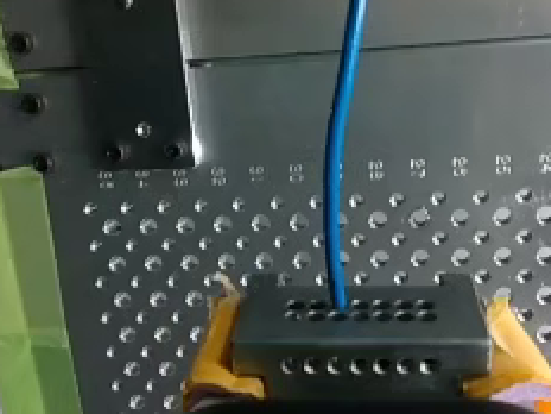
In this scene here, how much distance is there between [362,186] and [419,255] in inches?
1.78

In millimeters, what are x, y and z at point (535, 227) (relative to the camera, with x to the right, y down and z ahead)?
(123, 10, 330)

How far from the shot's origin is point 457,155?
1.088 feet

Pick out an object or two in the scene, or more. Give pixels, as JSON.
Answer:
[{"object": "cable", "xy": [340, 120]}]

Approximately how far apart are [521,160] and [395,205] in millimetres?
63

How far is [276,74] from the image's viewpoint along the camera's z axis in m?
0.343

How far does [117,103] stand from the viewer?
363 mm

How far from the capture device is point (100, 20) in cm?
35.5

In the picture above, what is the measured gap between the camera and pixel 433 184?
13.27 inches

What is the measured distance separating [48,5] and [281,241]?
16.0 centimetres

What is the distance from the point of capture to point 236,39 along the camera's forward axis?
34.4cm

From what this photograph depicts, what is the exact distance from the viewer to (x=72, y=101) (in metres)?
0.371

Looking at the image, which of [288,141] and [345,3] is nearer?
[345,3]

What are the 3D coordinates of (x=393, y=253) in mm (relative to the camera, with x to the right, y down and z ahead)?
(58, 23, 350)

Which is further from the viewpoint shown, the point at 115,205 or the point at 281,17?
the point at 115,205

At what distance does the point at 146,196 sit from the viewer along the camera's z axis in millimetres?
375

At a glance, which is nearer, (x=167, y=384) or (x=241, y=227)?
(x=241, y=227)

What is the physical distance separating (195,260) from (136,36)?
11.5 cm
